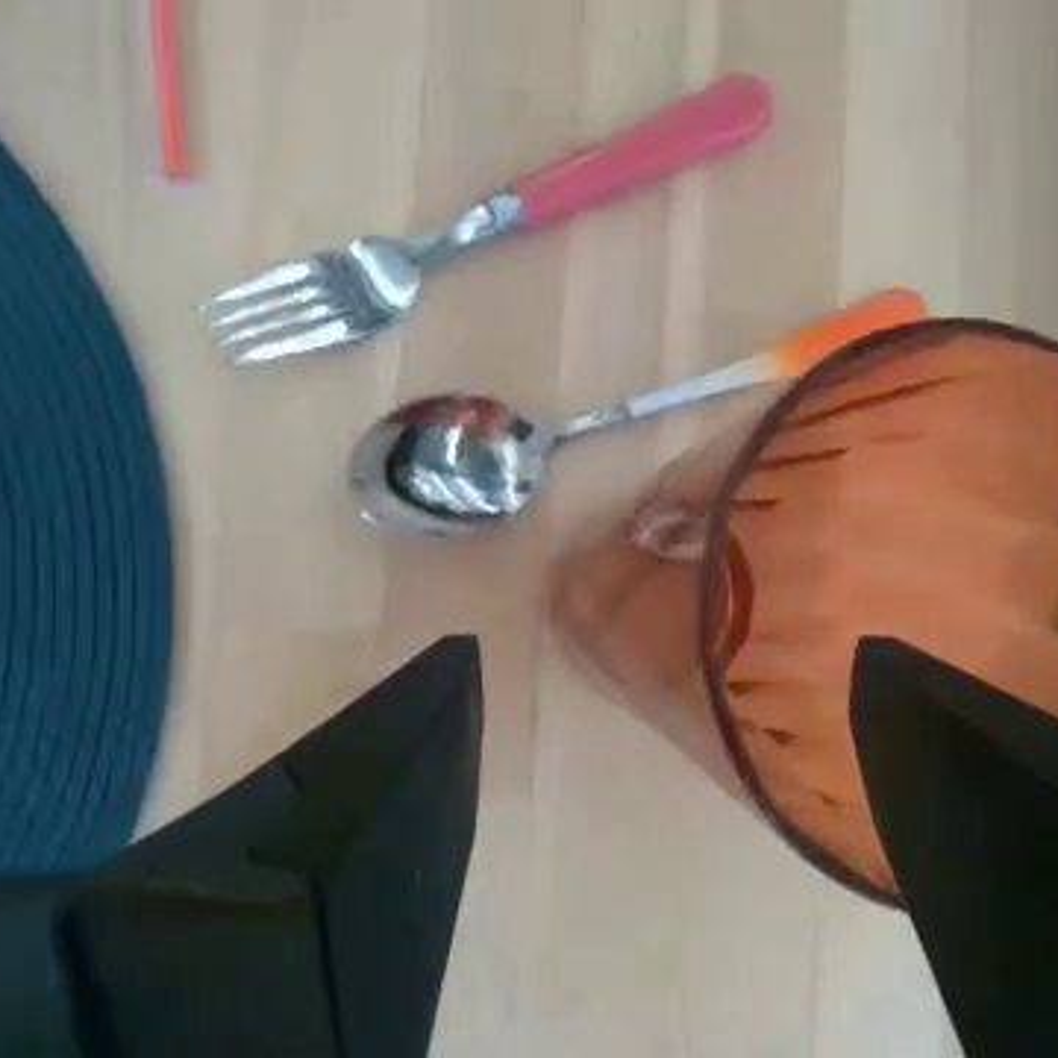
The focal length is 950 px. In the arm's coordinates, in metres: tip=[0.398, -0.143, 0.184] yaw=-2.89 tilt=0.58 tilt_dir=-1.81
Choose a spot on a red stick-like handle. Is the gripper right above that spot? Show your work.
Red stick-like handle: pixel (712, 119)
Spot straight below the gripper: (441, 669)
Offset right in the picture ~ 0.072 m
Offset up in the picture ~ 0.156 m
Picture right, in the arm's axes = (cos(yaw), sin(yaw)) = (cos(-2.89), sin(-2.89)) = (-0.969, -0.249)
Picture up, in the arm's axes = (-sin(yaw), cos(yaw)) = (0.249, -0.969)
Move = offset right * picture right + offset up * picture up = 0.072 * (-0.969, -0.249) + 0.156 * (0.249, -0.969) = (-0.031, -0.169) m
Target = tip + move = (0.398, -0.143) + (-0.031, -0.169) = (0.367, -0.312) m
Length of the move = sqrt((-0.031)**2 + (-0.169)**2) = 0.172 m
Lined up (within 0.02 m)? 0.172 >= 0.02, so no
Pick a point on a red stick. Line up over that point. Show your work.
Red stick: pixel (168, 86)
Spot straight below the gripper: (441, 669)
Offset right in the picture ~ -0.073 m
Offset up in the picture ~ 0.142 m
Picture right, in the arm's axes = (cos(yaw), sin(yaw)) = (cos(-2.89), sin(-2.89)) = (-0.969, -0.249)
Picture up, in the arm's axes = (-sin(yaw), cos(yaw)) = (0.249, -0.969)
Move = offset right * picture right + offset up * picture up = -0.073 * (-0.969, -0.249) + 0.142 * (0.249, -0.969) = (0.106, -0.119) m
Target = tip + move = (0.398, -0.143) + (0.106, -0.119) = (0.504, -0.262) m
Length of the move = sqrt(0.106**2 + (-0.119)**2) = 0.159 m
Lined up already (within 0.02 m)? 0.159 >= 0.02, so no
